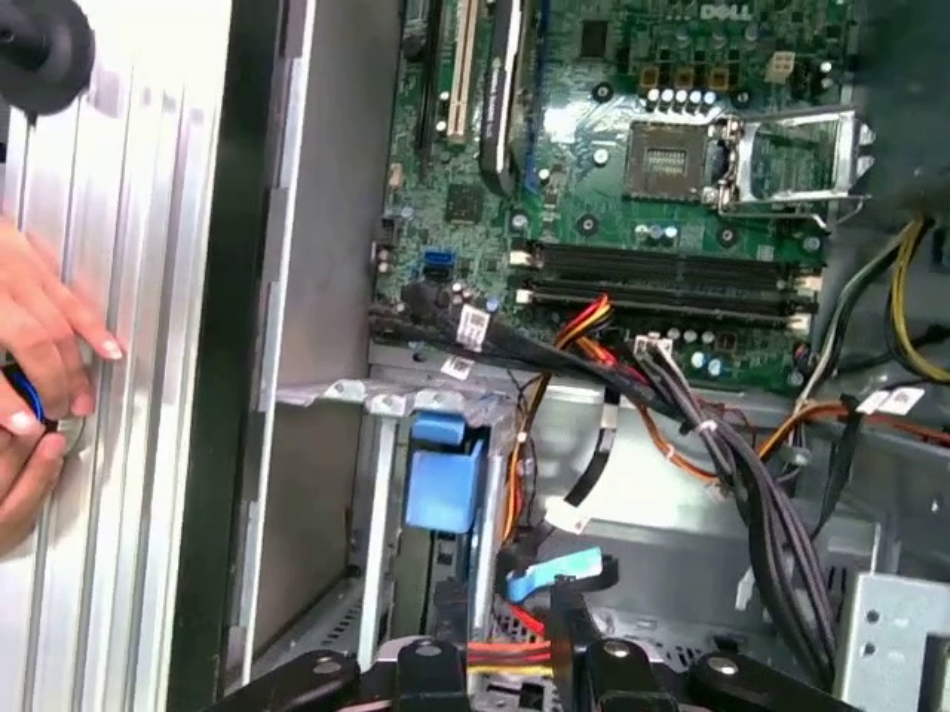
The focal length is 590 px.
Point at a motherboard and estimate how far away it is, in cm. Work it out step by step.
Pixel: (650, 155)
Edges: (391, 144), (840, 201)
Size in the image = √((840 − 391)² + (201 − 144)²) = 453 px
Actual size ≈ 24.2 cm
Depth = focal length × actual size ÷ size in the image = 590 × 24.2 ÷ 453 = 31.5 cm
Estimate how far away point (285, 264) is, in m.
0.200
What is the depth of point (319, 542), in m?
0.314
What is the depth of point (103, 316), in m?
0.402
